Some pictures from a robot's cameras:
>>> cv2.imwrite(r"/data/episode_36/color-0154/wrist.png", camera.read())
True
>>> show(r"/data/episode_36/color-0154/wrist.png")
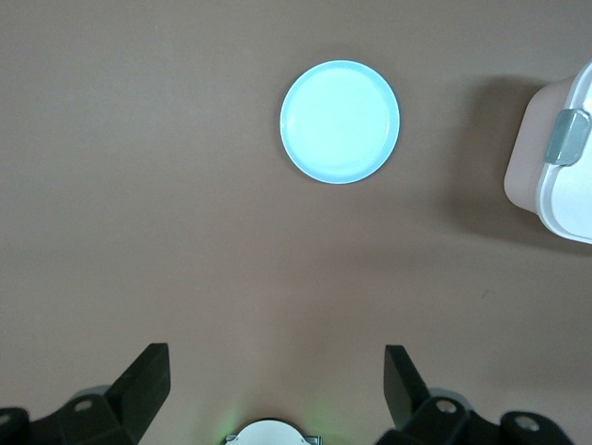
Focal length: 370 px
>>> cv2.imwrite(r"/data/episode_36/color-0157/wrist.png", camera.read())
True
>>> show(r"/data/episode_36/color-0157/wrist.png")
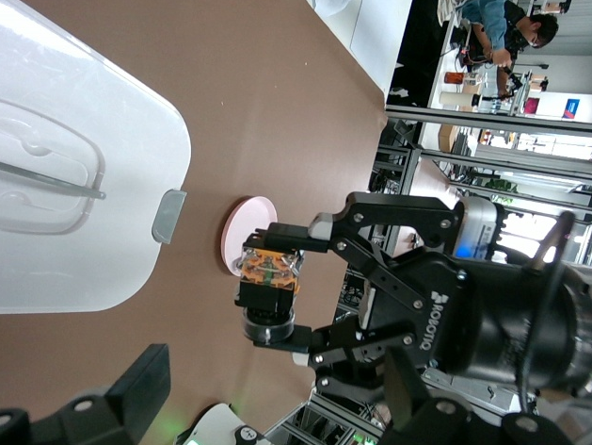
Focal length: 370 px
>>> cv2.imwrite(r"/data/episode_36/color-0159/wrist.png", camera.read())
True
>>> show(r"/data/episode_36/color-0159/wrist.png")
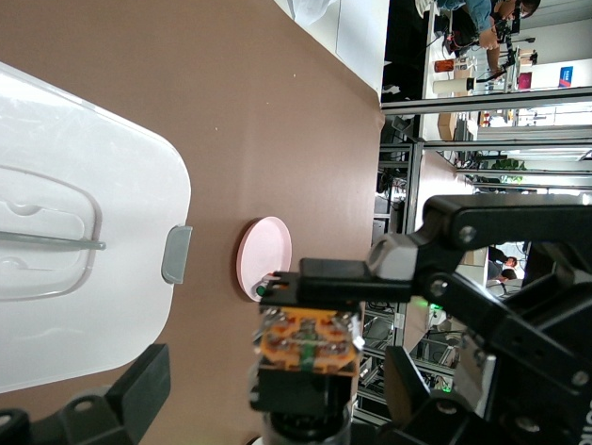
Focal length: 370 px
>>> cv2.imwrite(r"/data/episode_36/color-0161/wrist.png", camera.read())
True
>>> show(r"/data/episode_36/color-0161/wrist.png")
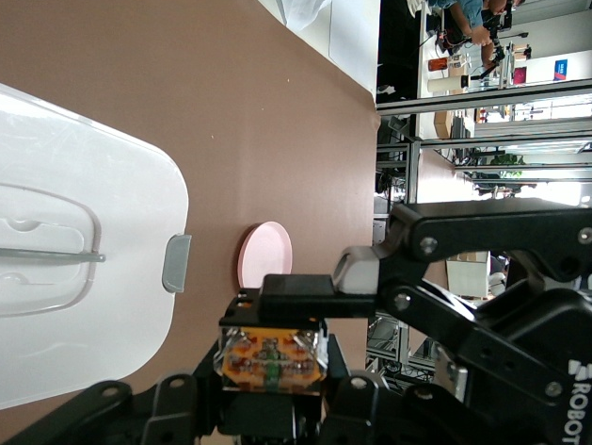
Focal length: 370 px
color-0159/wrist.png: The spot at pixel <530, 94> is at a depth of 1068 millimetres.
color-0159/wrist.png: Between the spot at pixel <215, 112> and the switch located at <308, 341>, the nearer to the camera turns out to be the switch located at <308, 341>.
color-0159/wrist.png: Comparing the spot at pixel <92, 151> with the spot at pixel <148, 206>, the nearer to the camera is the spot at pixel <92, 151>.
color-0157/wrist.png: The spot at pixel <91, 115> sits 327 millimetres from the camera.
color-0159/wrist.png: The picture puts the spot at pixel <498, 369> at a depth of 151 millimetres.
